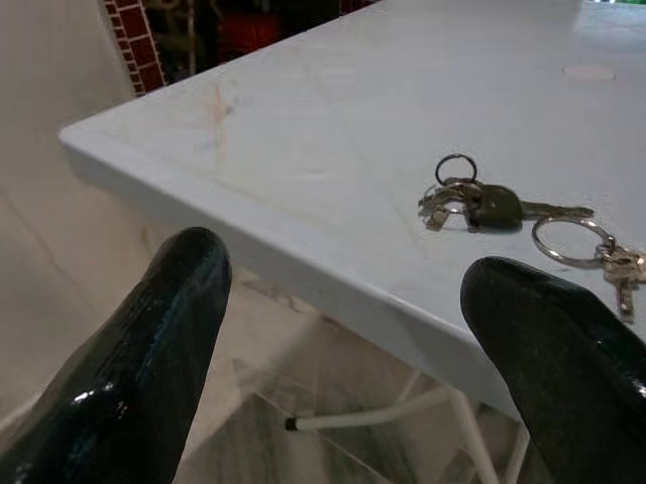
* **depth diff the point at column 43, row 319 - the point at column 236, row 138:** 50.1 cm.
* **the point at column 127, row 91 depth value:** 79.8 cm.
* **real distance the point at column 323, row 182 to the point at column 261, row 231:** 6.2 cm.
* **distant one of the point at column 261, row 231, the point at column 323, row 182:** The point at column 323, row 182.
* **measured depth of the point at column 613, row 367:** 6.0 cm.
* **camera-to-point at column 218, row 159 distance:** 31.2 cm.
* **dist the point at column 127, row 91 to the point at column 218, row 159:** 61.7 cm.
